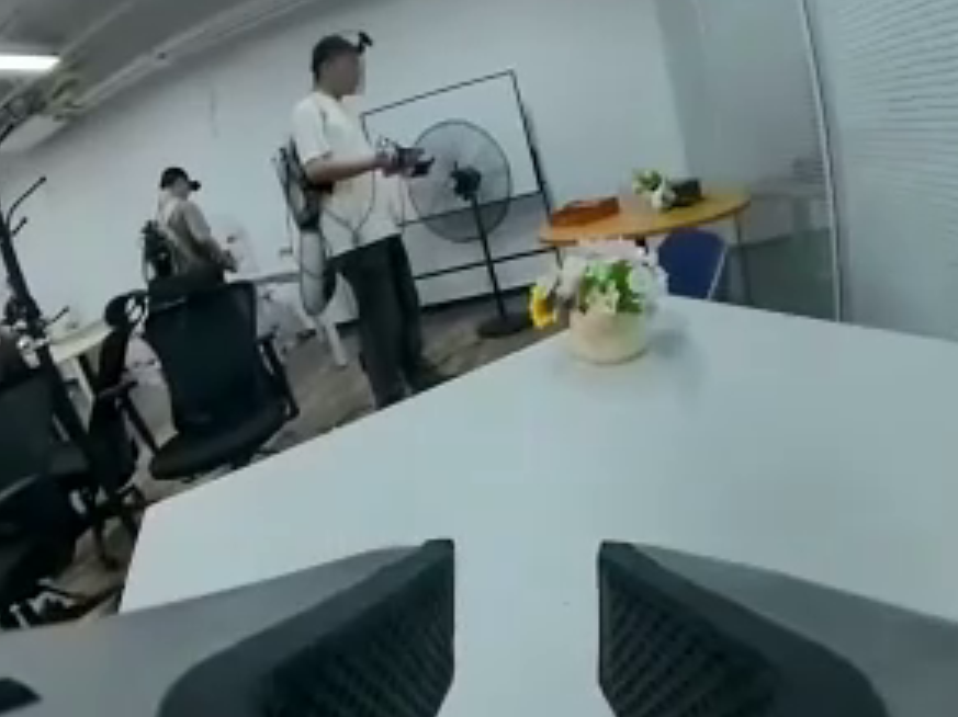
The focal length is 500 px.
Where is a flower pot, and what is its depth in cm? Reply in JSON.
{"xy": [604, 340], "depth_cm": 73.7}
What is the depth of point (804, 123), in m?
1.443
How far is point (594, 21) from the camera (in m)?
3.505
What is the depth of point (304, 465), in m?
0.630
